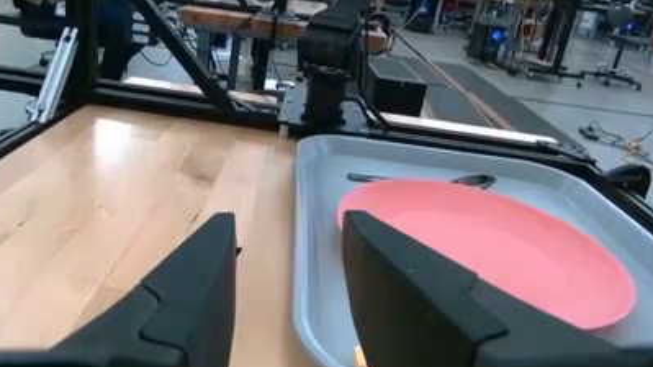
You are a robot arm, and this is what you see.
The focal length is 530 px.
how far away is the plate at (x=486, y=248) from the camera in this shot
In cm, please. Digits only.
52

how far away is the point at (x=77, y=202) from the camera in this shot
In cm, please. Digits only.
47

how far away is the point at (x=532, y=43) from the camera in this shot
In cm, please. Digits only.
512

how far away is the point at (x=362, y=246) from the camera in this shot
In cm, please. Digits only.
10

how far away is the point at (x=269, y=276) from the camera in this shot
In cm, please. Digits only.
42

how far away is the point at (x=444, y=262) from the camera in this shot
In cm, please. Digits only.
9

Next: the point at (x=313, y=348) or the point at (x=126, y=243), which is closer to the camera?
point at (x=313, y=348)

